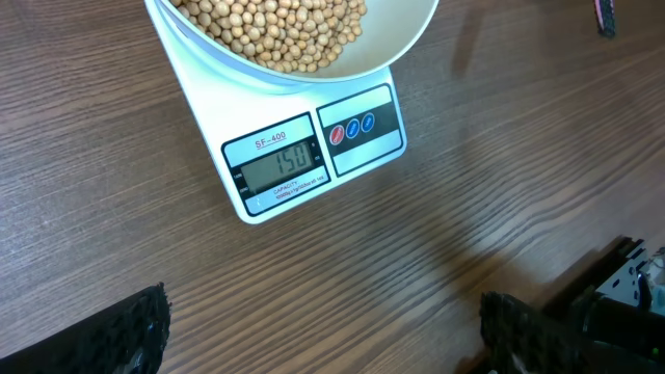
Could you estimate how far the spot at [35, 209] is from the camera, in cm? Depth: 19.9cm.
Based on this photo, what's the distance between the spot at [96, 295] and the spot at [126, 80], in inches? 5.5in or so.
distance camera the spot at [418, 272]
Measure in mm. 322mm.
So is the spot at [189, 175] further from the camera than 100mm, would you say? yes
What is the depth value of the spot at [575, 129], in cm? Close to 40.7cm.
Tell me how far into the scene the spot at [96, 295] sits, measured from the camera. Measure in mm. 215mm, roughly.
